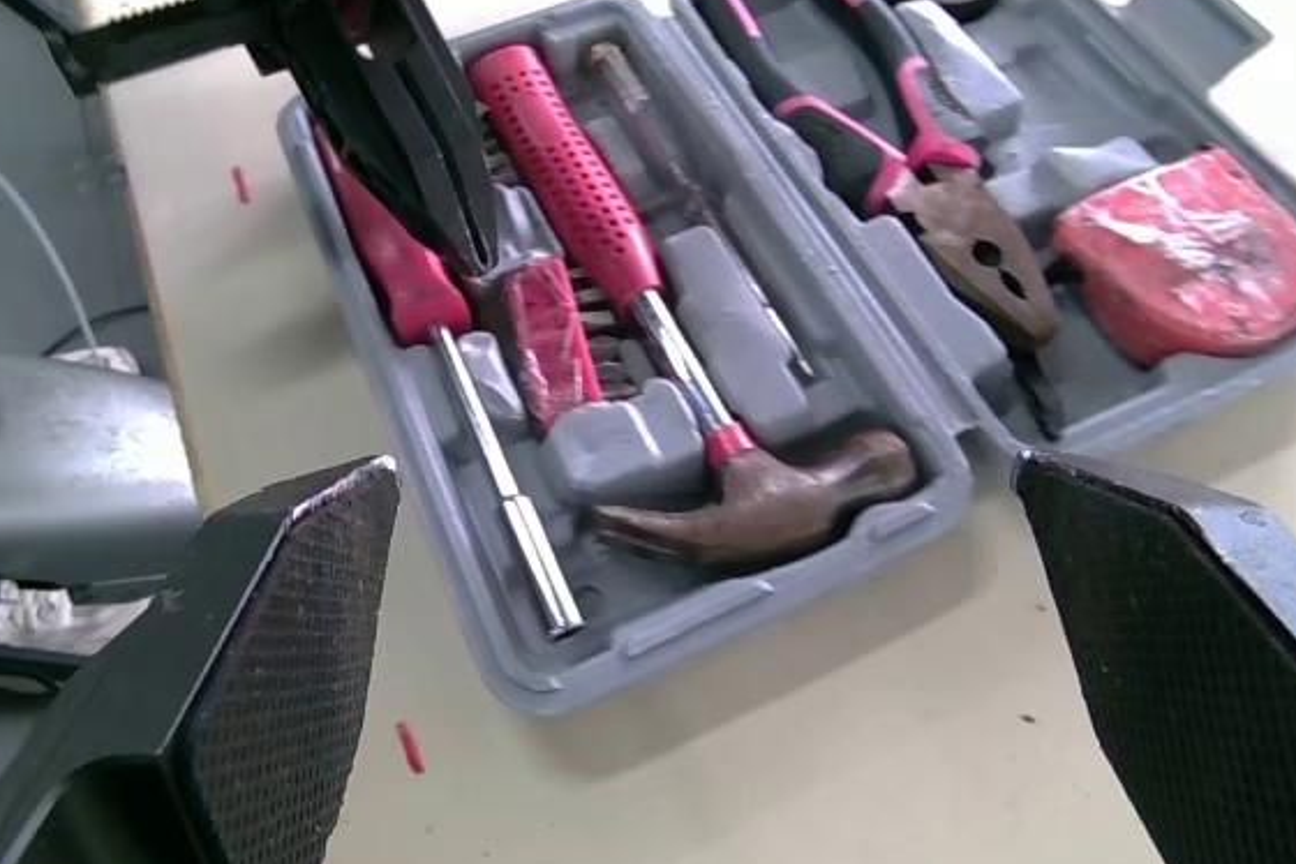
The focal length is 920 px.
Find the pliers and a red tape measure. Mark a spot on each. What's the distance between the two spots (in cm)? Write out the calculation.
Pliers: pixel (909, 114), depth ≈ 26.5 cm
Red tape measure: pixel (1186, 250), depth ≈ 22.9 cm
Gap across the image ≈ 7.6 cm
Depth gap = 26.5 - 22.9 = 3.6 cm
Distance = √(gap across the image² + depth gap²) = √(7.6² + 3.6²) = 8.4 cm
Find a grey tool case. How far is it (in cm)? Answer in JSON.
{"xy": [1195, 12], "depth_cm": 25.9}
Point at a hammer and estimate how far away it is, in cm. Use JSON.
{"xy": [664, 333], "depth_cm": 23.3}
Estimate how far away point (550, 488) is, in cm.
21.8
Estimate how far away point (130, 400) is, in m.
0.400
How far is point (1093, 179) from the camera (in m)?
0.250
